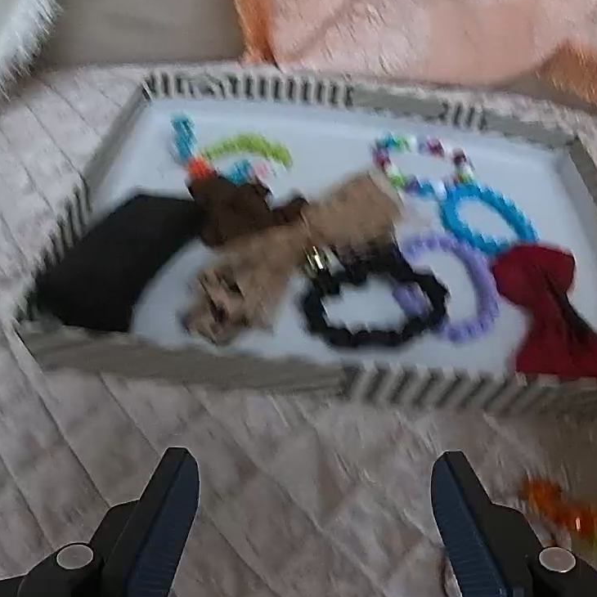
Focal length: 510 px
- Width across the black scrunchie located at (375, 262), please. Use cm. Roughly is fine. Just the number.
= 7
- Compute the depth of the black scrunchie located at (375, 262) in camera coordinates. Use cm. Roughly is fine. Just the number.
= 26
